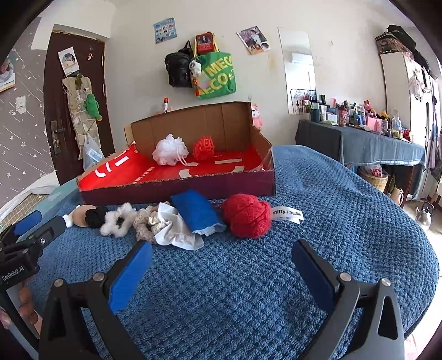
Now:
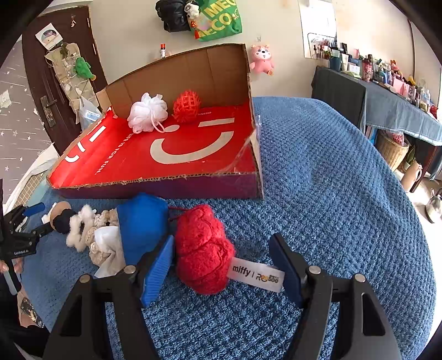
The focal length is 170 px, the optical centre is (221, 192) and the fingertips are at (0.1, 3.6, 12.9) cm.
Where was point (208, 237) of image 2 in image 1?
[253, 200]
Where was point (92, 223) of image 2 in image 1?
[137, 214]
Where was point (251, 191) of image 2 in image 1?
[269, 187]
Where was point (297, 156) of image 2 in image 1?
[291, 176]
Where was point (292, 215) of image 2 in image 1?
[296, 200]
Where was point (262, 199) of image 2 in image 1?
[275, 195]
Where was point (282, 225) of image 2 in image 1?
[291, 204]
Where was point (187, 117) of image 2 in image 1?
[206, 156]
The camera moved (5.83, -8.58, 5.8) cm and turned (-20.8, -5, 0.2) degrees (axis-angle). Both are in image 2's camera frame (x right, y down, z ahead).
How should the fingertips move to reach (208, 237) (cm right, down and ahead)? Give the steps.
Match in image 1: (253, 200)
Lens distortion: small
Without the rotation = (253, 200) rotated by (20.8, 5, -0.2) degrees = (271, 136)
Shift in y = 136 - 237 = -101 px
Pixels from centre = 136 - 192 = -56 px
Depth = (focal length * move down - pixels from centre * move ahead) / shift = (170 * (-8.58) - (-56) * 5.8) / (-101) = (-1458.6 - (-324.8)) / (-101) = -1133.8 / (-101) = 11.2 cm
Right of the camera = (x - centre x) * depth / focal length = (208 - 221) * 11.2 / 170 = -0.9 cm
Down from the camera = (y - centre y) * depth / focal length = (237 - 192) * 11.2 / 170 = 3.0 cm
From the fingertips = (right, down, depth) - fingertips = (-0.9, 3.0, 11.2) - (0.1, 3.6, 12.9) = (-1.0, -0.6, -1.7) cm
Between the fingers? yes
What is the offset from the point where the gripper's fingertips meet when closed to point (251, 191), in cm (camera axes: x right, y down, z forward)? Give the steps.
Match in image 1: (269, 187)
Lens distortion: small
Without the rotation = (269, 187) rotated by (20.8, 5, -0.2) degrees = (290, 120)
Shift in y = 120 - 191 = -71 px
Pixels from centre = 120 - 192 = -72 px
Depth = (focal length * move down - pixels from centre * move ahead) / shift = (170 * (-8.58) - (-72) * 5.8) / (-71) = (-1458.6 - (-417.6)) / (-71) = -1041 / (-71) = 14.7 cm
Right of the camera = (x - centre x) * depth / focal length = (251 - 221) * 14.7 / 170 = 2.6 cm
Down from the camera = (y - centre y) * depth / focal length = (191 - 192) * 14.7 / 170 = -0.1 cm
From the fingertips = (right, down, depth) - fingertips = (2.6, -0.1, 14.7) - (0.1, 3.6, 12.9) = (2.5, -3.7, 1.8) cm
Between the fingers? no
